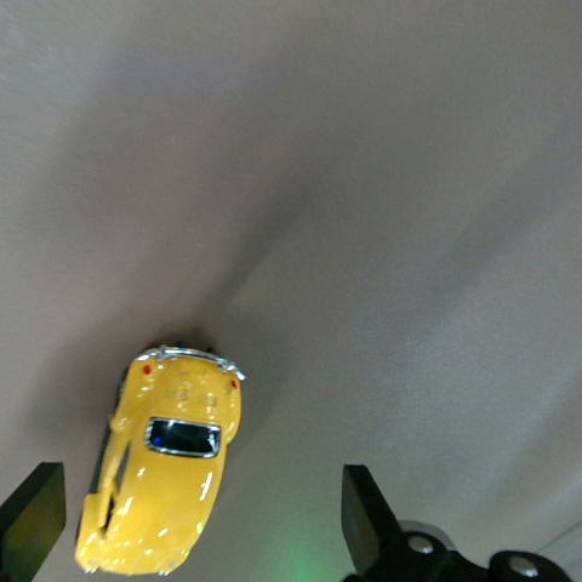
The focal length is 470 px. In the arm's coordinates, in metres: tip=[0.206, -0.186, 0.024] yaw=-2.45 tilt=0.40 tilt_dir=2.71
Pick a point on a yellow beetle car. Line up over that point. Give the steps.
Yellow beetle car: pixel (149, 502)
Going straight down, the gripper lands at: (205, 472)
Offset right in the picture ~ -0.020 m
Offset up in the picture ~ -0.005 m
Picture right, in the arm's axes = (cos(yaw), sin(yaw)) = (cos(-2.45), sin(-2.45)) = (-0.770, -0.638)
Picture up, in the arm's axes = (-sin(yaw), cos(yaw)) = (0.638, -0.770)
Move = offset right * picture right + offset up * picture up = -0.020 * (-0.770, -0.638) + (-0.005) * (0.638, -0.770) = (0.012, 0.017) m
New position = tip + move = (0.206, -0.186) + (0.012, 0.017) = (0.218, -0.169) m
Distance to move = sqrt(0.012**2 + 0.017**2) = 0.021 m
Lined up before moving (within 0.02 m)? 0.021 >= 0.02, so no
